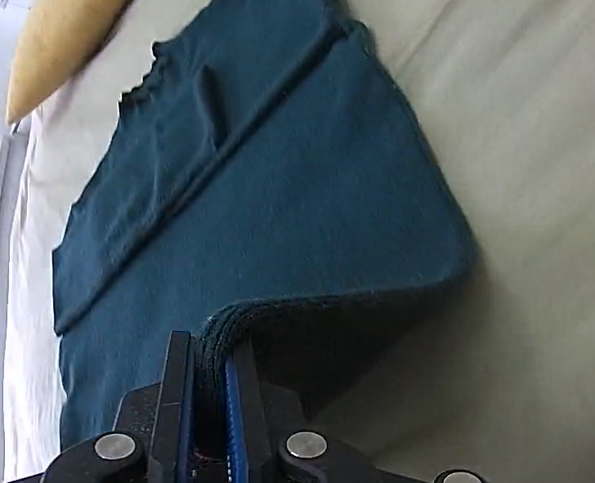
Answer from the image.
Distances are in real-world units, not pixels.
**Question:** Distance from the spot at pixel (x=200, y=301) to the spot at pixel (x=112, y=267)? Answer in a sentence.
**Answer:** The distance of the spot at pixel (x=112, y=267) from the spot at pixel (x=200, y=301) is about 0.174 metres.

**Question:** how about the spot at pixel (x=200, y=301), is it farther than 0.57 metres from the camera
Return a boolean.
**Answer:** false

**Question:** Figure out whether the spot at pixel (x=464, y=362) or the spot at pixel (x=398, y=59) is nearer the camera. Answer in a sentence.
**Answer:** Measured from the camera, the closer of the spot at pixel (x=398, y=59) and the spot at pixel (x=464, y=362) is the spot at pixel (x=464, y=362).

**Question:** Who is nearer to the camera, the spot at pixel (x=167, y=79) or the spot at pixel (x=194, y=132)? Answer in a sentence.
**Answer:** Looking at the spot at pixel (x=167, y=79) and the spot at pixel (x=194, y=132), what sits nearer the lens is the spot at pixel (x=194, y=132).

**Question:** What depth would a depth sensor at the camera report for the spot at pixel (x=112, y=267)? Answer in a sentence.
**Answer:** The distance from the camera to the spot at pixel (x=112, y=267) is 0.504 metres.

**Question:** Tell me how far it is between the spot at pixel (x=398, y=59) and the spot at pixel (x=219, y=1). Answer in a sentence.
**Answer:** The estimated distance from the spot at pixel (x=219, y=1) to the spot at pixel (x=398, y=59) is 0.266 metres.

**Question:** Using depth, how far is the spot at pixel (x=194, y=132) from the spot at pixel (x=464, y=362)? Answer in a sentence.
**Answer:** The actual distance between the spot at pixel (x=194, y=132) and the spot at pixel (x=464, y=362) is close to 0.319 metres.

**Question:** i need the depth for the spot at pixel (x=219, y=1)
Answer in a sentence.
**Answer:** Along the camera's viewing axis, the spot at pixel (x=219, y=1) is 0.469 metres out.

